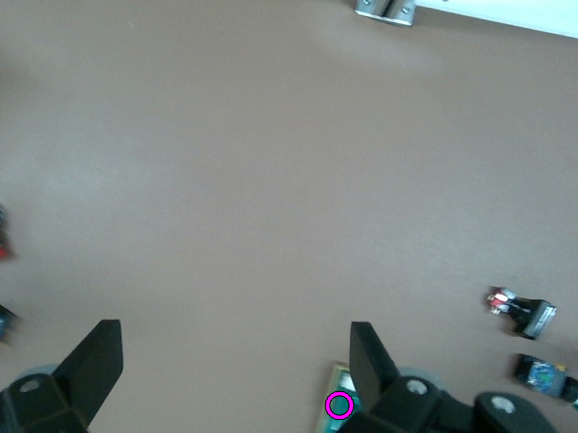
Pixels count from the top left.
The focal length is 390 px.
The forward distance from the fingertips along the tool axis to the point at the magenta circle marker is 283 mm.
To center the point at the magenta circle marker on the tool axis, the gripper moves 105 mm to the right and 215 mm down.
